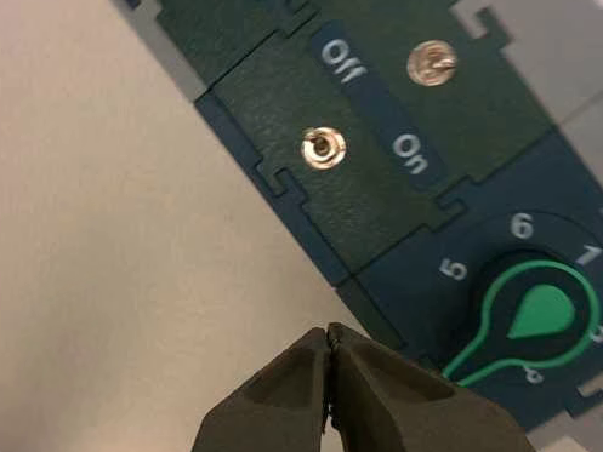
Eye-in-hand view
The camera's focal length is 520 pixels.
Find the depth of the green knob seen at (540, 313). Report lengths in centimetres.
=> Approx. 18.9 centimetres.
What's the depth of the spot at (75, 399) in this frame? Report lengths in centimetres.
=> Approx. 34.1 centimetres.
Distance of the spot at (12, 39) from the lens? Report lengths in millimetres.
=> Approx. 319 millimetres.
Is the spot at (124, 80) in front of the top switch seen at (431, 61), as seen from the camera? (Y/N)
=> N.
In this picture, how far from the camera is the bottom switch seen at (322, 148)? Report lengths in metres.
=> Approx. 0.214 metres.
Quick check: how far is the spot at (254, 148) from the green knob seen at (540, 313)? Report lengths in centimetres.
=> Approx. 12.9 centimetres.
